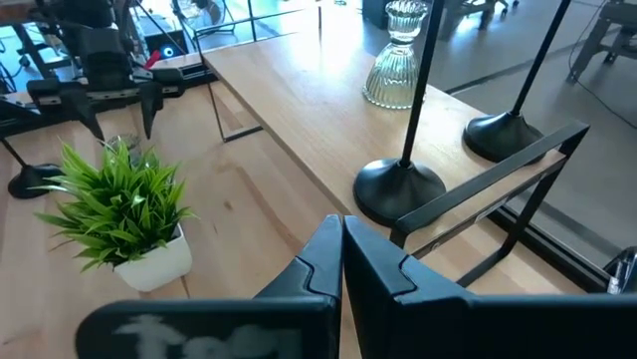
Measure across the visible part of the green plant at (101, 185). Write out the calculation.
Real size ≈ 11.0 cm
Edges: (67, 145), (154, 248)
Apparent size = sqrt((154 - 67)^2 + (248 - 145)^2) = 135 px
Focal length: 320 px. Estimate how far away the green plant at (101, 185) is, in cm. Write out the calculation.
Distance = focal length * real size / apparent size = 320 * 11.0 / 135 = 26.1 cm
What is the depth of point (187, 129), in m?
0.57
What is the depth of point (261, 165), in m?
0.50
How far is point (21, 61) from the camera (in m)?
2.36
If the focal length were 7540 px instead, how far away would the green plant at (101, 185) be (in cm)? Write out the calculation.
Distance = focal length * real size / apparent size = 7540 * 11.0 / 135 = 614.4 cm
